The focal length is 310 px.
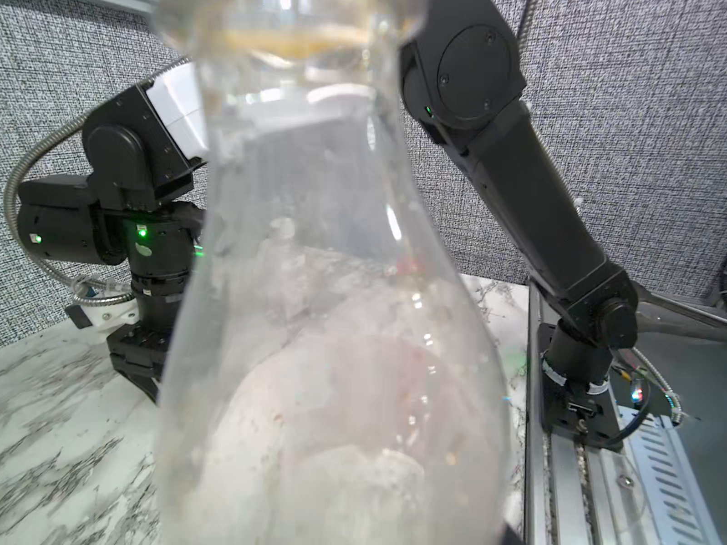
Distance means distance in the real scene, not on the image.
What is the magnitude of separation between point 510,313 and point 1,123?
824mm

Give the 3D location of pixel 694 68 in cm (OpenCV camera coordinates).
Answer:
(47.4, -27.7, 46.8)

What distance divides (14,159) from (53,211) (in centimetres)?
36.5

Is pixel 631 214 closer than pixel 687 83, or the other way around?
pixel 687 83

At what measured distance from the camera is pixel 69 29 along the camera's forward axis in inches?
18.23

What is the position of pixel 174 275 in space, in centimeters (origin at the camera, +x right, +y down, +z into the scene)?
(-16.9, 0.3, 26.4)

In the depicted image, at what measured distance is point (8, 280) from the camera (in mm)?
454

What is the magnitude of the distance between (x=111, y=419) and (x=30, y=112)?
1.507ft

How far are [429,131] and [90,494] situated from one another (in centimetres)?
43.6

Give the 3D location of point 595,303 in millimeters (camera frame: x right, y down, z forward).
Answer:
(230, 29, 316)

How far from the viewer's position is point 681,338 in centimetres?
46.8

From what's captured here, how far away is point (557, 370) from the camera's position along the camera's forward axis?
0.384 metres

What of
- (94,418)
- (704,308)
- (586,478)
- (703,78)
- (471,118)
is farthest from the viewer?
(704,308)

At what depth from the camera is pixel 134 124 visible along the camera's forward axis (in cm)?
21.1

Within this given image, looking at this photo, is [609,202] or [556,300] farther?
[609,202]

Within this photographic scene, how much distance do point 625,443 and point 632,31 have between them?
54.0 cm

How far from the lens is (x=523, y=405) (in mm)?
363

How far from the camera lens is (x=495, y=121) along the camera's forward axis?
0.814ft

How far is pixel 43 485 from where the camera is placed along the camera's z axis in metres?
0.267

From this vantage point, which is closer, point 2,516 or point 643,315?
point 2,516

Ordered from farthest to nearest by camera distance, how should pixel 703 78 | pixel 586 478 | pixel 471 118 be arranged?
pixel 703 78
pixel 586 478
pixel 471 118

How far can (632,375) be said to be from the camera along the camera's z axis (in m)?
0.406

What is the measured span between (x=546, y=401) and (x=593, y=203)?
397 mm
